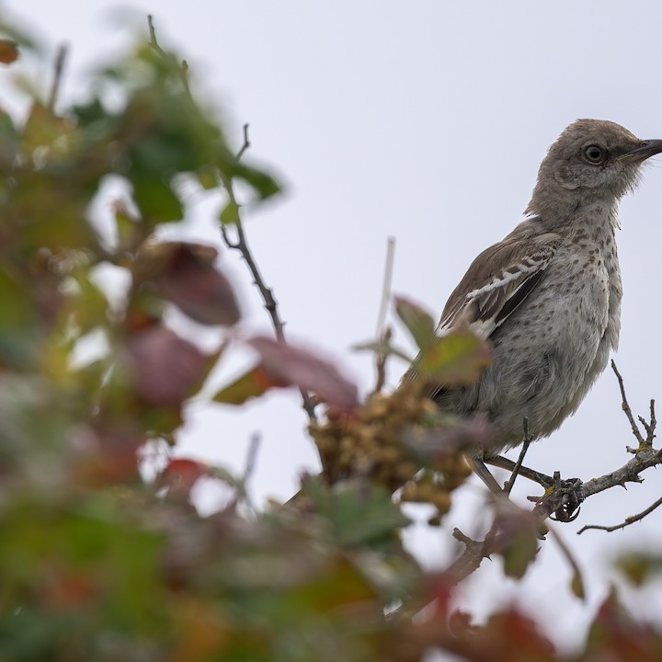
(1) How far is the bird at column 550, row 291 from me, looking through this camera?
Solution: 23.8 inches
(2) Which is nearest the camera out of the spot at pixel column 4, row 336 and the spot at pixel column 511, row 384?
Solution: The spot at pixel column 4, row 336
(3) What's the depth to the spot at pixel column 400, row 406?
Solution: 12.2 inches
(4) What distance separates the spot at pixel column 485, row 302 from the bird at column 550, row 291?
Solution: 0.9 inches
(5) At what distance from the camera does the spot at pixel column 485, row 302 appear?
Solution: 23.9 inches
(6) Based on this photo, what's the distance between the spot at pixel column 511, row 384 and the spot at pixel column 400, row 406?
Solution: 11.1 inches
